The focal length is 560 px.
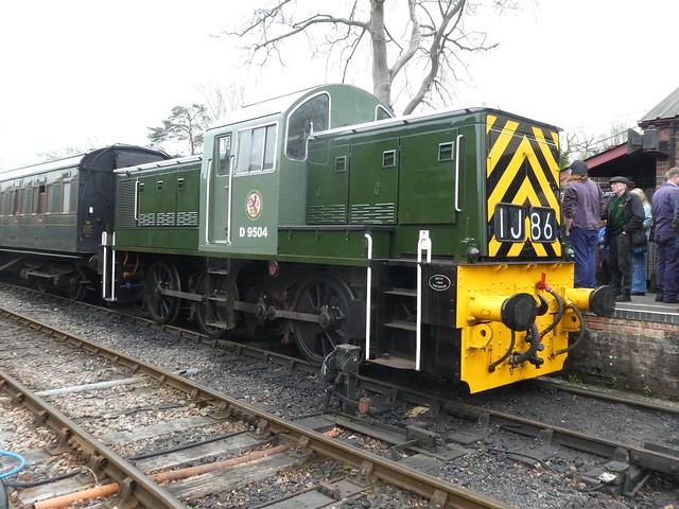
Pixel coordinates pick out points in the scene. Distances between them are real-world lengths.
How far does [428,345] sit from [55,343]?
641cm

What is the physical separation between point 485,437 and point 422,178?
2590mm

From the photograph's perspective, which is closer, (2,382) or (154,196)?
(2,382)

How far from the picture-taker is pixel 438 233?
5.68 meters

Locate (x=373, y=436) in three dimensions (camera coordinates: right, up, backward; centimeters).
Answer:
(29, -154, -477)

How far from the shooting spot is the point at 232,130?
765 cm

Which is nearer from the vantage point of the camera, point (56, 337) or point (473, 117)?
point (473, 117)

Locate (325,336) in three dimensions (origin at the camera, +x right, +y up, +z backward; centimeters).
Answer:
(-18, -101, -694)

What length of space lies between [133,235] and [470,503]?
870 centimetres

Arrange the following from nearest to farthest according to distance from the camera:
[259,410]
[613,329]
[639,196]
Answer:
[259,410]
[613,329]
[639,196]

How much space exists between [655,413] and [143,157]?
1112 centimetres

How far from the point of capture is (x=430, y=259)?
5195 millimetres

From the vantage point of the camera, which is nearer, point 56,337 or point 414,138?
point 414,138

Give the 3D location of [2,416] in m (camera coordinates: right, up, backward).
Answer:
(-3.31, -1.59, -5.53)

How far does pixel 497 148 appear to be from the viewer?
18.0ft

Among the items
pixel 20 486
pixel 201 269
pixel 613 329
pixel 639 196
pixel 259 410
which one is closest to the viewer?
pixel 20 486

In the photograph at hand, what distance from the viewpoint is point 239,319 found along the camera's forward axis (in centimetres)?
870

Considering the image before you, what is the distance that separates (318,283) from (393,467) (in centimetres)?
313

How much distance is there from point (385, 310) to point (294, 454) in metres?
1.73

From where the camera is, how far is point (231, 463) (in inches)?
168

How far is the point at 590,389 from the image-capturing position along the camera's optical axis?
6129 mm

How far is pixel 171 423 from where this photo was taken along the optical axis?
5.27m

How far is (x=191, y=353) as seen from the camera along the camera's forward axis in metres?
8.20
